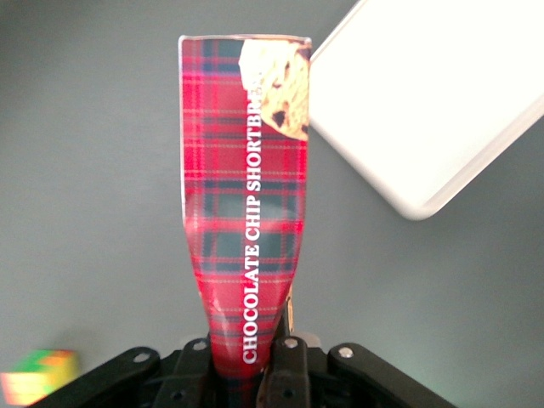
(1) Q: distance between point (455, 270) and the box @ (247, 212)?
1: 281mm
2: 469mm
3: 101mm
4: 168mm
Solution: 2
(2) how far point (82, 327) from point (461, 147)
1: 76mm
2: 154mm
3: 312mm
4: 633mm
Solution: 4
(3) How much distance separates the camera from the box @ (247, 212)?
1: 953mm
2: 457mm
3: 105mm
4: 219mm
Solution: 3
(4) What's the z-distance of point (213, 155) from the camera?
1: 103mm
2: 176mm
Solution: 1
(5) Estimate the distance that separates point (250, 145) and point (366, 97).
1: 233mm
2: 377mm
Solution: 2
